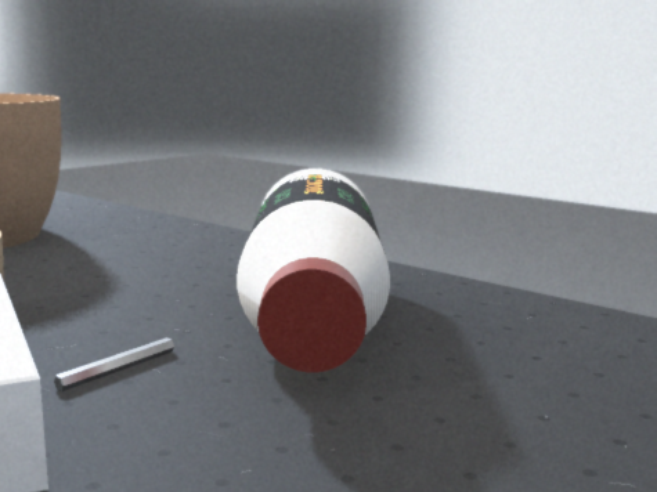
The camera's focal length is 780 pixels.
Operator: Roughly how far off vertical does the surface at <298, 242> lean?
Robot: About 61°.
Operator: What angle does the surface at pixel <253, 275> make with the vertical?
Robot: About 14°.
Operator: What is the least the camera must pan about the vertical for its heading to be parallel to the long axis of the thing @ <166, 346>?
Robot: About 37°.
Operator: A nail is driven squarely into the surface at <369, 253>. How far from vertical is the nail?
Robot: About 59°.
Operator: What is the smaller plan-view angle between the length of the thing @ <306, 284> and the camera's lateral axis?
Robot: About 89°.
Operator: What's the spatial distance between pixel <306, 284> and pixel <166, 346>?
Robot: About 6.6 cm.
